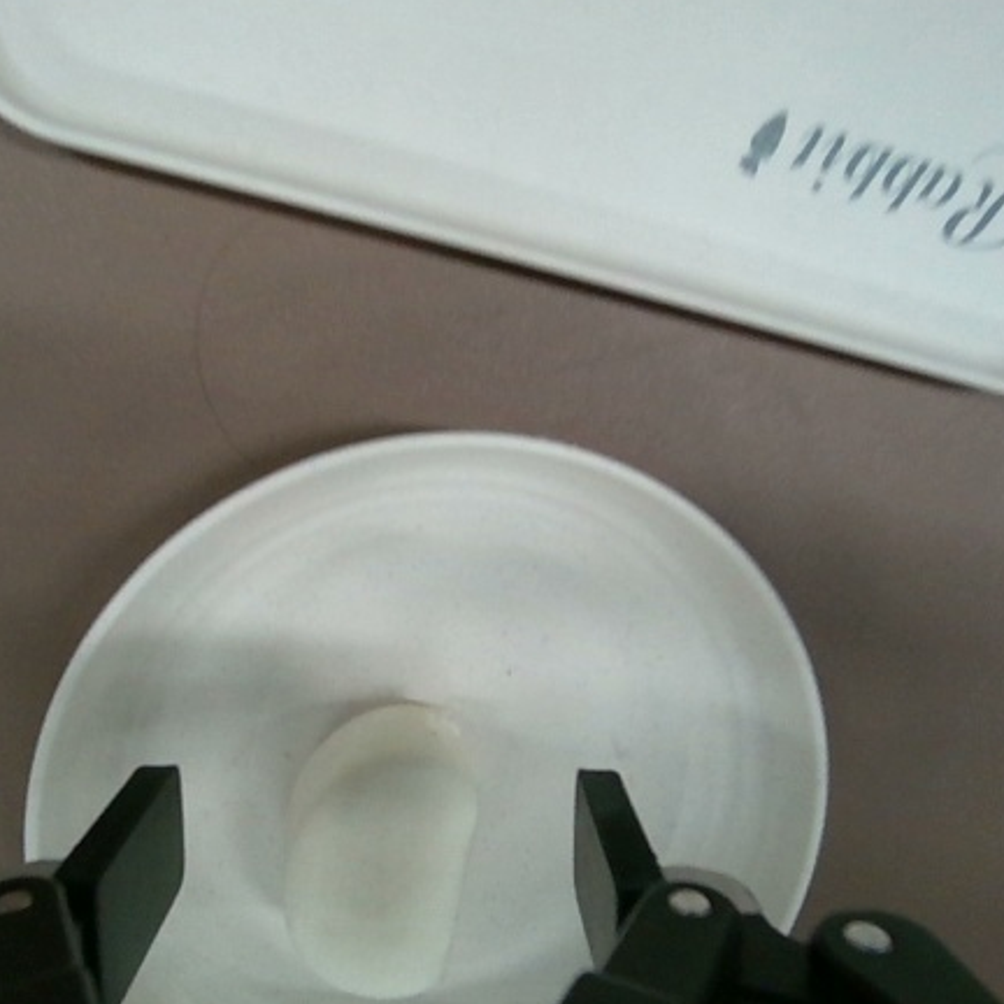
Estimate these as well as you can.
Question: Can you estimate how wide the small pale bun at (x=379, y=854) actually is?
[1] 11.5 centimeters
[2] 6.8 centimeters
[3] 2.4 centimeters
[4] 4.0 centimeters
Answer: 4

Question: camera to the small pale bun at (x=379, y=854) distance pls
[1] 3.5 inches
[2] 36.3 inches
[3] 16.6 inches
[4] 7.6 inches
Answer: 4

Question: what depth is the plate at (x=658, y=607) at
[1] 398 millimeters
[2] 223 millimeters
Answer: 2

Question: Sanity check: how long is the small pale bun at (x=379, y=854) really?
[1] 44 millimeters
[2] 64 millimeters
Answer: 2

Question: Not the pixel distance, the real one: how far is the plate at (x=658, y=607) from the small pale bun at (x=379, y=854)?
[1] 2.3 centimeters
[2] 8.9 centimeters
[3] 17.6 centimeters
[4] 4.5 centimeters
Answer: 2

